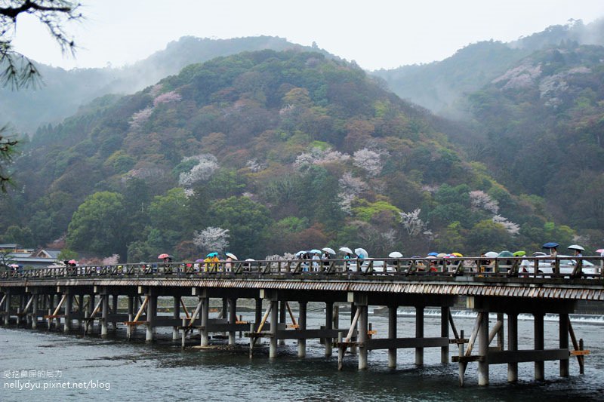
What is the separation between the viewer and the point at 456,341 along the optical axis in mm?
32344

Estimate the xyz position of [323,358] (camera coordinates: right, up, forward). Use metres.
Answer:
(1.00, -7.35, 35.22)

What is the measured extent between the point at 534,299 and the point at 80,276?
3211cm

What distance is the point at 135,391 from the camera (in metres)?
25.6

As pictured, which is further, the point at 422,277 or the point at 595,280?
the point at 422,277

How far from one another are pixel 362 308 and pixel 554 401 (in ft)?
26.6

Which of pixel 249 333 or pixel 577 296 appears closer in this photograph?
pixel 577 296

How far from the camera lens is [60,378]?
28688 millimetres

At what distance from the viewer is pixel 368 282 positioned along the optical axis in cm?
2817

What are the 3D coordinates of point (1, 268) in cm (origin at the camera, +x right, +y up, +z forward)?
(-2966, -670, 7456)

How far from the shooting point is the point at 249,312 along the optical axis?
76.5m

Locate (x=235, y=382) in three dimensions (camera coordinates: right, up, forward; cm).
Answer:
(-242, -659, 2741)

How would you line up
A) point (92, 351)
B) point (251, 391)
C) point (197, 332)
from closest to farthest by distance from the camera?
1. point (251, 391)
2. point (92, 351)
3. point (197, 332)

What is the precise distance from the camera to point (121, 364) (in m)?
32.3

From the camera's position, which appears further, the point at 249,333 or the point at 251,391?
the point at 249,333

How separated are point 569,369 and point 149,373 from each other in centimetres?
1698

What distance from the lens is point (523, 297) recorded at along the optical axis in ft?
76.6

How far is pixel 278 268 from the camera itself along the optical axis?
33.2 m

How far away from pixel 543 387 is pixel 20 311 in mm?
46605

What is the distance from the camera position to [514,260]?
2309 centimetres

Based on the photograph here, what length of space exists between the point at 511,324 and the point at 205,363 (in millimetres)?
13332

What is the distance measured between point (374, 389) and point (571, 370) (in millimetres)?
9889

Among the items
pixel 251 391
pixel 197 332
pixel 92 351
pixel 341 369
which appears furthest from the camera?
pixel 197 332
